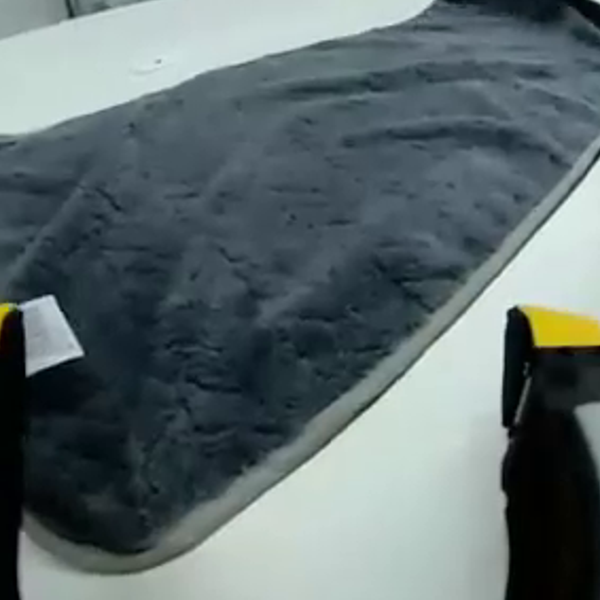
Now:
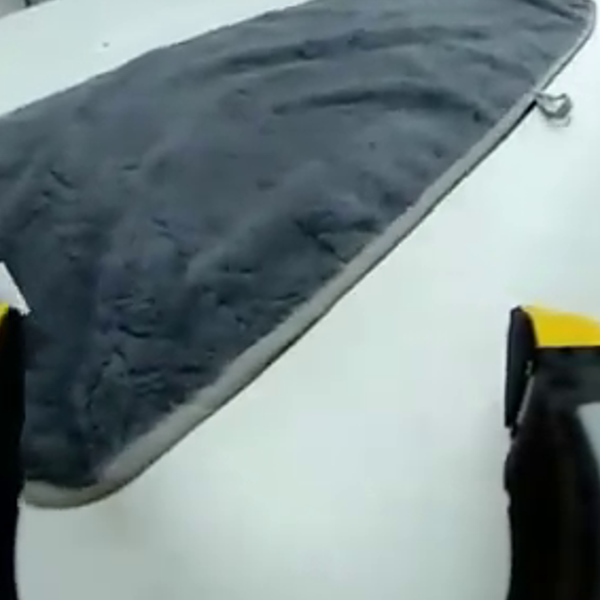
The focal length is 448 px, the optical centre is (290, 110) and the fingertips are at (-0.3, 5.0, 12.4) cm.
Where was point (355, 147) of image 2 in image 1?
[431, 186]
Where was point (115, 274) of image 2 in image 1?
[178, 316]
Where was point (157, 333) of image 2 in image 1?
[226, 386]
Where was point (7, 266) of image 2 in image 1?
[57, 298]
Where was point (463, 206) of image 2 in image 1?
[539, 253]
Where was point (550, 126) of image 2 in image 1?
out of view
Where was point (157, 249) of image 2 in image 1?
[228, 290]
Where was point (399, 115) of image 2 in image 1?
[473, 154]
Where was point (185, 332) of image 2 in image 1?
[257, 385]
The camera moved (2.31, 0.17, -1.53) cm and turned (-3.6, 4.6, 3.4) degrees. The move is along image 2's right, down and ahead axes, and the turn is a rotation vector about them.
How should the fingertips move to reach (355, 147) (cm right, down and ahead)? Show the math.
In image 1: (431, 186)
Lens distortion: too large to triangulate
Depth ~ 25.3 cm
Right of the camera = (x - centre x) * depth / focal length = (355 - 290) * 25.3 / 448 = 3.7 cm
Down from the camera = (y - centre y) * depth / focal length = (147 - 110) * 25.3 / 448 = 2.1 cm
Offset = (right, down, depth) - fingertips = (3.7, 2.1, 25.3) - (-0.3, 5.0, 12.4) = (4.0, -2.9, 12.9) cm
Between the fingers? no
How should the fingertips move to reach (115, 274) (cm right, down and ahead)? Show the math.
In image 1: (178, 316)
Lens distortion: too large to triangulate
Depth ~ 17.6 cm
Right of the camera ~ -7.7 cm
Down from the camera ~ 7.2 cm
Offset = (right, down, depth) - fingertips = (-7.7, 7.2, 17.6) - (-0.3, 5.0, 12.4) = (-7.4, 2.2, 5.2) cm
Between the fingers? no
